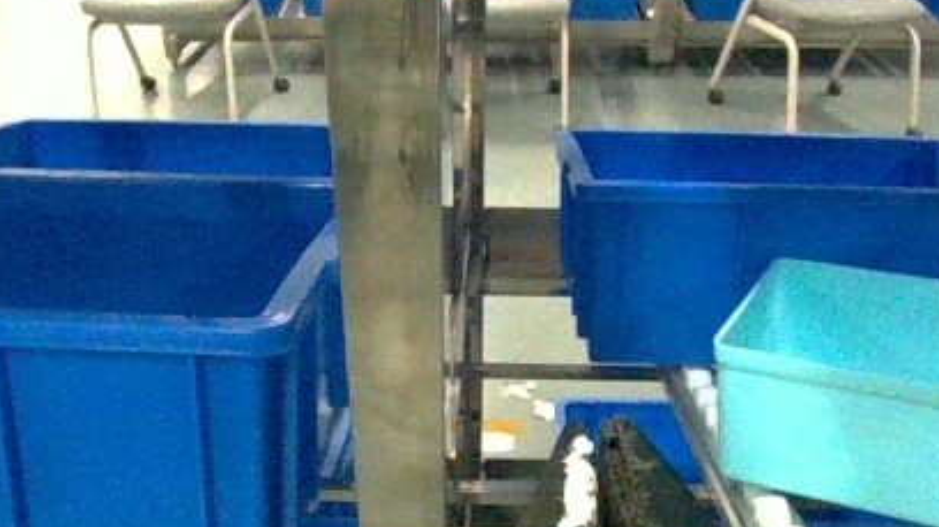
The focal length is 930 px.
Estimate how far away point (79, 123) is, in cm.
114.3
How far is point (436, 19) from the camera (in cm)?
29.8
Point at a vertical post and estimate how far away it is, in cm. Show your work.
Position in the image: (378, 249)
Opposite edges: (338, 219), (441, 217)
Size in pixels = sqrt((441 - 338)^2 + (219 - 217)^2) = 103 px
Real size ≈ 3.6 cm
Distance = focal length * real size / size in pixels = 930 * 3.6 / 103 = 32.5 cm
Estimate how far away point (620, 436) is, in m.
0.096
